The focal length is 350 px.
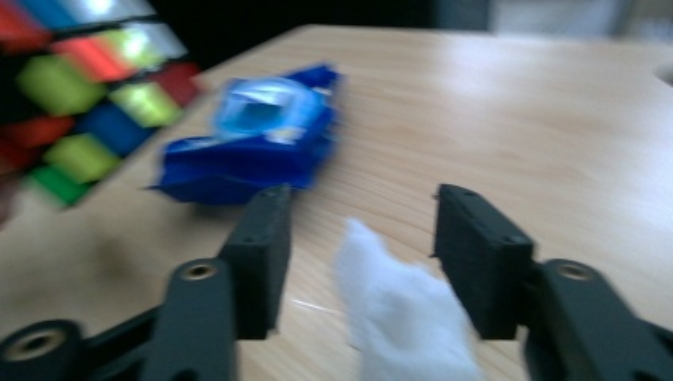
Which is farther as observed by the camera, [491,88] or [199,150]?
[491,88]

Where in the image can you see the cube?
(72, 102)

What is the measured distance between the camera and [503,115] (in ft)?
0.96

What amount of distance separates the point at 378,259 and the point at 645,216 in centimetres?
14.9

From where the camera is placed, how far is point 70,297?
8.73 inches

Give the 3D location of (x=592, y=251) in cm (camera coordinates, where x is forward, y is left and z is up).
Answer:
(17.8, -13.4, -3.2)

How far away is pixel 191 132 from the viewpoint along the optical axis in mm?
381

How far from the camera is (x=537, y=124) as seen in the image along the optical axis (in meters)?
0.27

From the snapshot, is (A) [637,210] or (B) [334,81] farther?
(B) [334,81]

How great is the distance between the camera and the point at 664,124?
0.807 feet

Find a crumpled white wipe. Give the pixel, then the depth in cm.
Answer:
(397, 316), 16.6 cm

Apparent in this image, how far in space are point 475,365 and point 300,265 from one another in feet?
0.34

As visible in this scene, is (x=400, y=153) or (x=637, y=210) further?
(x=400, y=153)

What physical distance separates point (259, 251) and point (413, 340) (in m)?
0.12

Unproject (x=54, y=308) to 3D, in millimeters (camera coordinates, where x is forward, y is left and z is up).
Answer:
(217, 178, -75)

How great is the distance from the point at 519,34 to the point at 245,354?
252.8 cm

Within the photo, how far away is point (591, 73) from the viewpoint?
0.32 metres

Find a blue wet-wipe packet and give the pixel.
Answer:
[254,135]

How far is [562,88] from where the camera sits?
31.1cm

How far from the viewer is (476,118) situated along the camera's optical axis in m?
0.30
